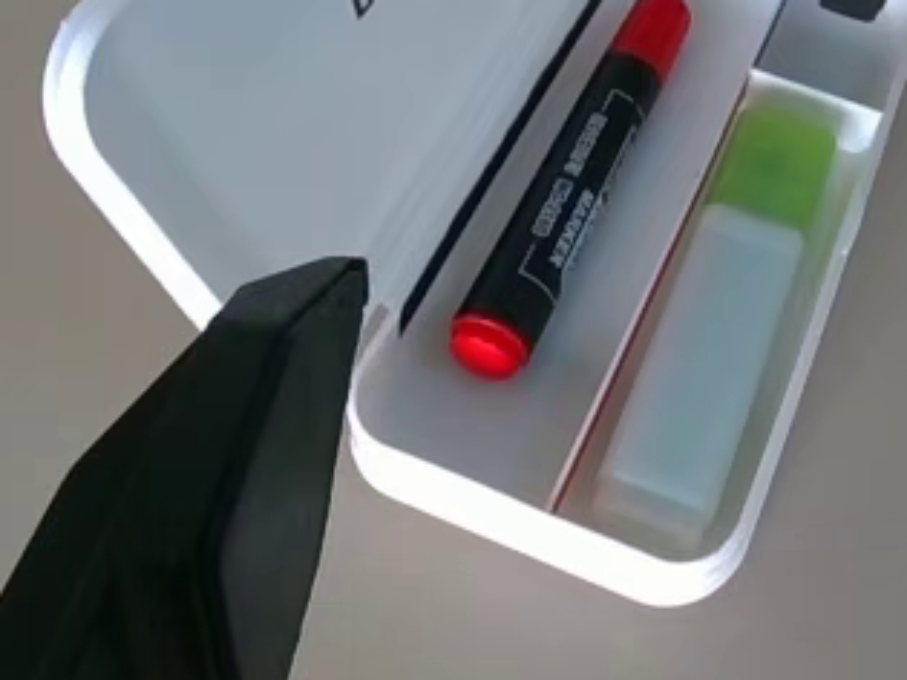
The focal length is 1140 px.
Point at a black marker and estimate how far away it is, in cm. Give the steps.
Pixel: (585, 182)
Endpoints: (541, 167), (603, 198)
Apparent span = sqrt((603 - 541)^2 + (198 - 167)^2) = 69 px
Actual span: about 1.6 cm
Depth = focal length * actual span / apparent span = 1140 * 1.6 / 69 = 26.4 cm
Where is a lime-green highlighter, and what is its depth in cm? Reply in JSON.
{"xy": [727, 309], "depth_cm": 25.9}
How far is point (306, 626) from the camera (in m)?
0.217
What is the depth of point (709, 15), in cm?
32.0
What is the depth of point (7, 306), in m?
0.253
